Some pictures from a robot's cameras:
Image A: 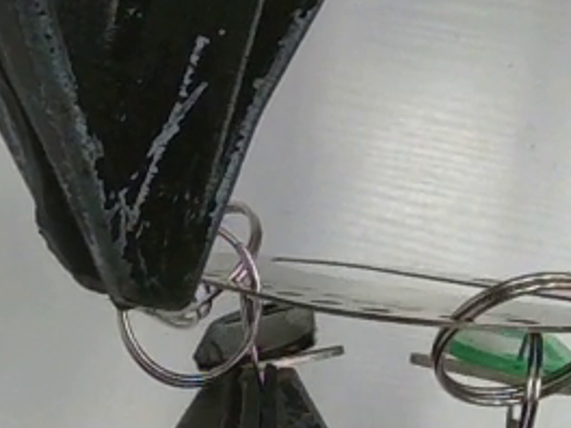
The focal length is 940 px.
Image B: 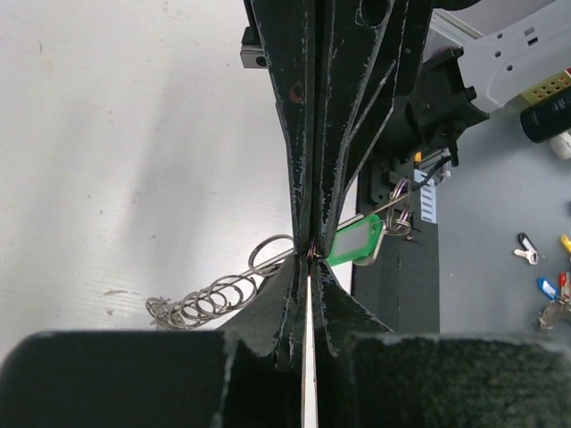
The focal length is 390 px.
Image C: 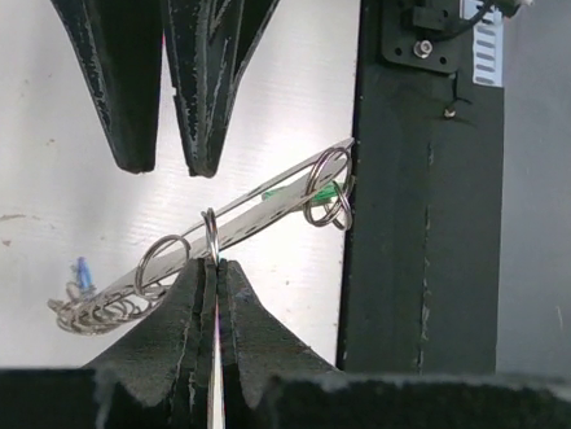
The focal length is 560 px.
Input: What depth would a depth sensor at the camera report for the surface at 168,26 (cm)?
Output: Roughly 12.3cm.
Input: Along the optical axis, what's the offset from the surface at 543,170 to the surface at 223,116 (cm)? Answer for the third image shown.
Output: Roughly -34.0cm.
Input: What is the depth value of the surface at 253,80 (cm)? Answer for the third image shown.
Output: Roughly 41.0cm.
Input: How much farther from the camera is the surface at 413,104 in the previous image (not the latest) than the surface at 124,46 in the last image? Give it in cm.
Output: 28.5cm.
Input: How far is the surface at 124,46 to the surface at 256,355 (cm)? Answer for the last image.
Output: Roughly 9.4cm.
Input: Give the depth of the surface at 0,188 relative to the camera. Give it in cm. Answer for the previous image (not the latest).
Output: Roughly 32.1cm.
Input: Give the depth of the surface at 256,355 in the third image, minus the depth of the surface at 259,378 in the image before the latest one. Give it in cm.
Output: 3.9cm.
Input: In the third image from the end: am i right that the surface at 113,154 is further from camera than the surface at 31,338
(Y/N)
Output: N.
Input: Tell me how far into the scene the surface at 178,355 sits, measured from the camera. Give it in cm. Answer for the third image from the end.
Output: Roughly 37.2cm.
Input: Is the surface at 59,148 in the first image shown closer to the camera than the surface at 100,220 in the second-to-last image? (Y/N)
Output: Y.
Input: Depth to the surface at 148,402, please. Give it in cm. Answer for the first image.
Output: Roughly 37.3cm.
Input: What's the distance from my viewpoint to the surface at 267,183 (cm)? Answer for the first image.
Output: Roughly 37.4cm.
